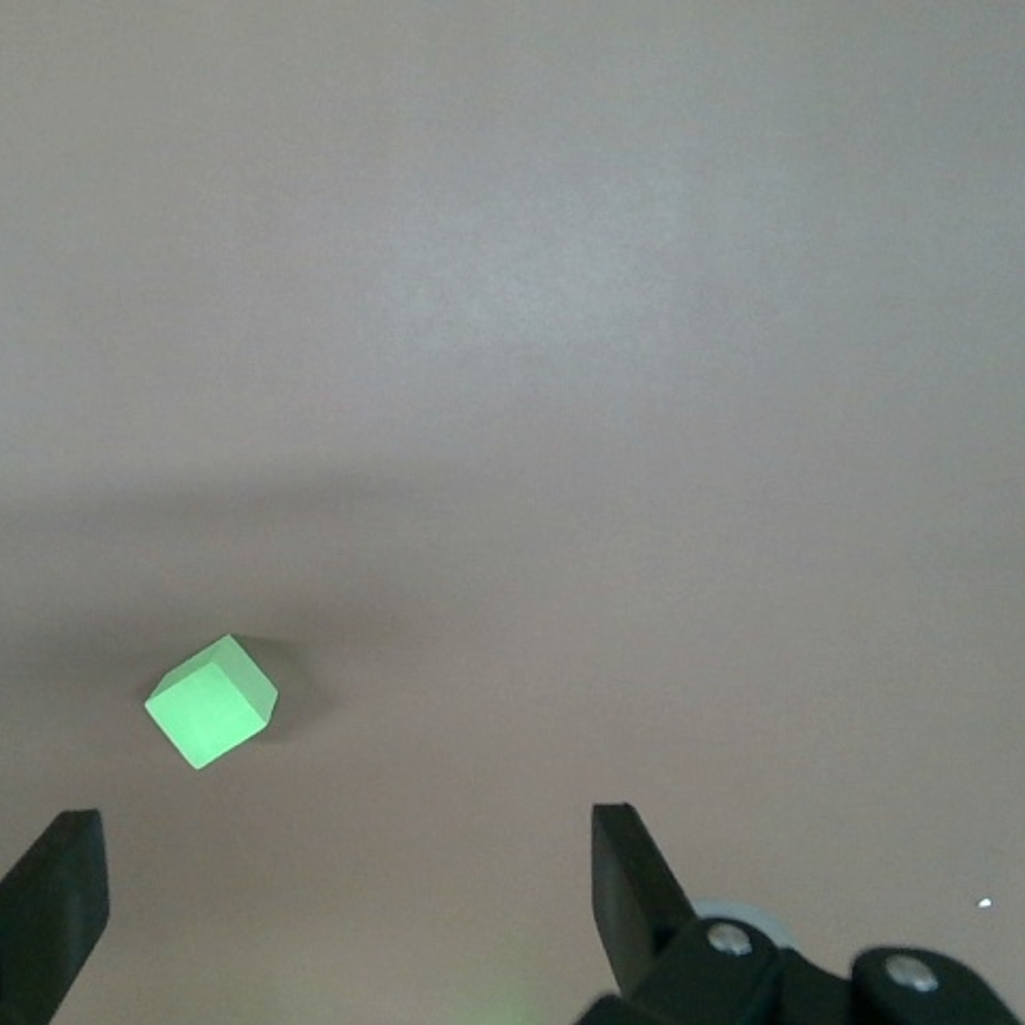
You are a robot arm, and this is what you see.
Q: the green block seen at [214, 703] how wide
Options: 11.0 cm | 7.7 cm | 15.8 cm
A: 7.7 cm
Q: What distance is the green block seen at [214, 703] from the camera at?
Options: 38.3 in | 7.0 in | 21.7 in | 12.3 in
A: 21.7 in
